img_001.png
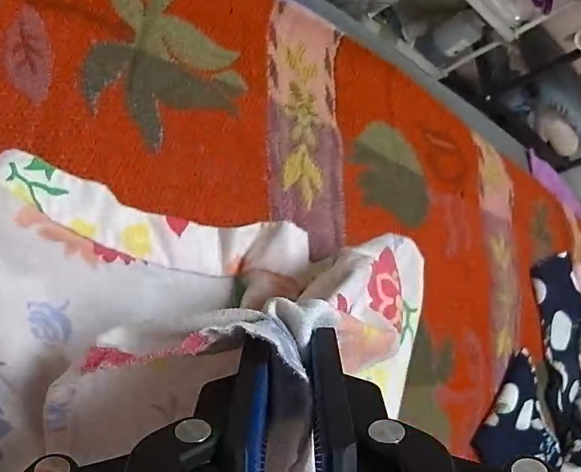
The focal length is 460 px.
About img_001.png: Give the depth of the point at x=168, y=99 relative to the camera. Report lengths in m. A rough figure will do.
Roughly 0.26 meters from the viewpoint.

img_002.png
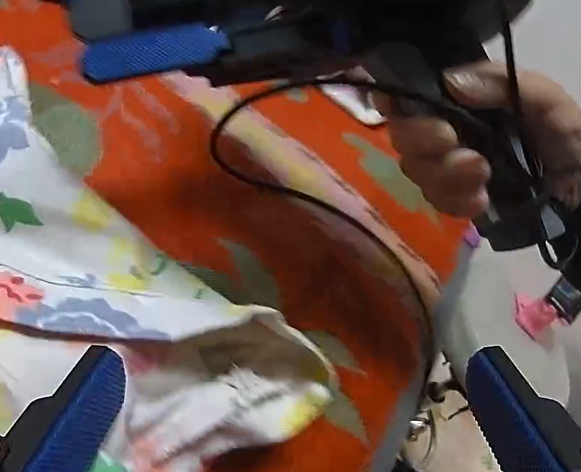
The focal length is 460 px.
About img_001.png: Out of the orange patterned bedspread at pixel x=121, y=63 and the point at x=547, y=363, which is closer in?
The nearer one is the orange patterned bedspread at pixel x=121, y=63.

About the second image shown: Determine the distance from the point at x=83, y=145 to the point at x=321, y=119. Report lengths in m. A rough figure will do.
Around 0.22 meters, point to point.

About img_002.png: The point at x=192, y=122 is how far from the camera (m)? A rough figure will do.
Its depth is about 0.30 meters.

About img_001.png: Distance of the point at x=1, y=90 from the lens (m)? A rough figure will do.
0.20 meters or so.

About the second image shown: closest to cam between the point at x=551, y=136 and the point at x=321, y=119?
The point at x=551, y=136 is nearer the lens.

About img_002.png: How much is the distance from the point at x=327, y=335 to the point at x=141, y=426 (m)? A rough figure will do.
They're about 0.12 meters apart.

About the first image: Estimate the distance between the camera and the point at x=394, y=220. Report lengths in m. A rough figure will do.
It's roughly 0.36 meters from the lens.

